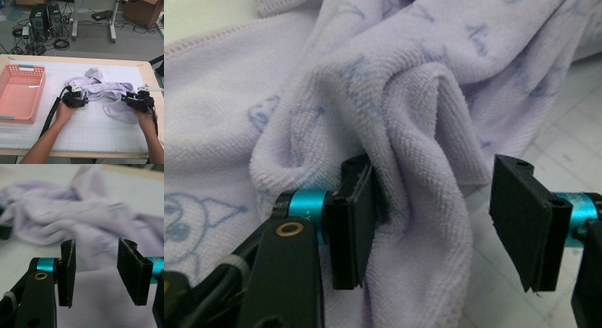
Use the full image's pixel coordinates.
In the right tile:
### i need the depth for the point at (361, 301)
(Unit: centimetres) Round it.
9 cm

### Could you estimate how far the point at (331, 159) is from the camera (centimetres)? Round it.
9 cm

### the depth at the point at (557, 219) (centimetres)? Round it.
6 cm

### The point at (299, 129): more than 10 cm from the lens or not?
no

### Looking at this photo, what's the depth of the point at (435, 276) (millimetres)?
95 mm

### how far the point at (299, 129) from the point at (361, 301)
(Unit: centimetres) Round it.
5 cm

